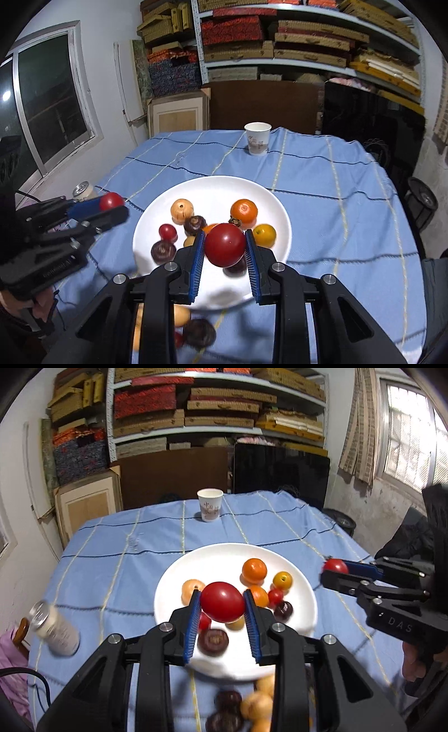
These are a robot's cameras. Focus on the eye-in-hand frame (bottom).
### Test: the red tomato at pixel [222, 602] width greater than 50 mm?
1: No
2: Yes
1

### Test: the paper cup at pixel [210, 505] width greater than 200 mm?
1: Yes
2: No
2

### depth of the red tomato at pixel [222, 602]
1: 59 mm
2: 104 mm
2

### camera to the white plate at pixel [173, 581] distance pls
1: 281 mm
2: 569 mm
1

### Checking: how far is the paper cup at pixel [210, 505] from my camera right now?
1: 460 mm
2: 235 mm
1

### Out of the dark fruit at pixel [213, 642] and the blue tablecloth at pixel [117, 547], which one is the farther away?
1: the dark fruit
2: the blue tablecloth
2

